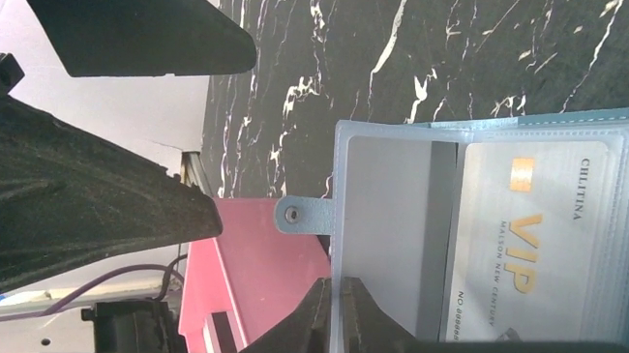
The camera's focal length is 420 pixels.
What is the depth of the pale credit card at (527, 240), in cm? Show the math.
True size ≈ 4.7 cm
Edges: (456, 234), (592, 247)
Size in the image = √((592 − 456)² + (247 − 234)²) = 137 px
Distance from the camera = focal length × true size ÷ size in the image = 420 × 4.7 ÷ 137 = 14.4 cm
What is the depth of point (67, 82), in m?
0.520
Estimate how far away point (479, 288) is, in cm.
15.2
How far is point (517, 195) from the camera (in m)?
0.139
